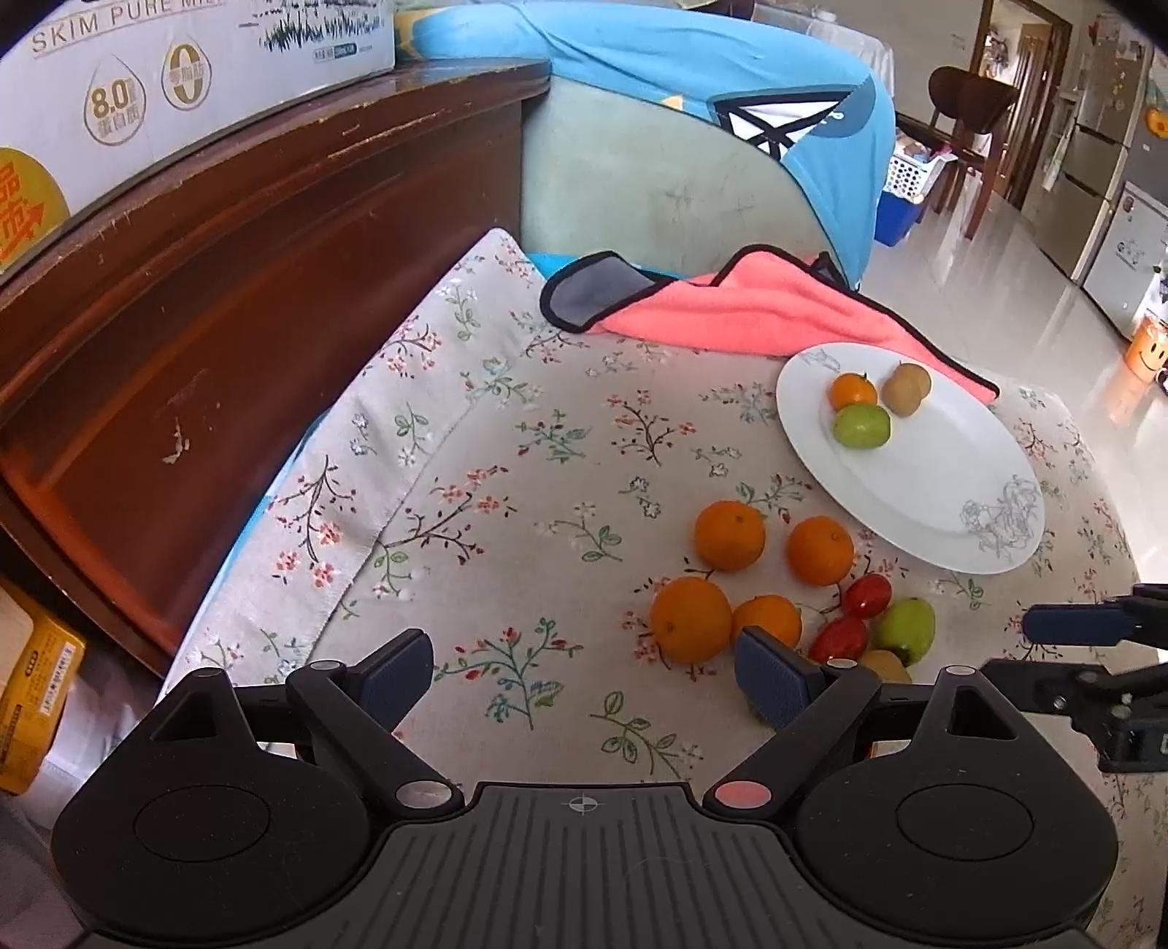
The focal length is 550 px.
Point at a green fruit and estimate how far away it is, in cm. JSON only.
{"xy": [906, 631], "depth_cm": 20.3}
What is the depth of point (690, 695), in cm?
20.7
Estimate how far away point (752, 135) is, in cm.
34.5
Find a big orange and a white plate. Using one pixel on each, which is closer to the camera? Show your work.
Big orange: at (691, 624), depth ~ 20.1 cm
White plate: at (950, 489), depth ~ 28.7 cm
Comparison: 20.1 < 28.7
Answer: big orange
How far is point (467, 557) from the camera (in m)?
0.24
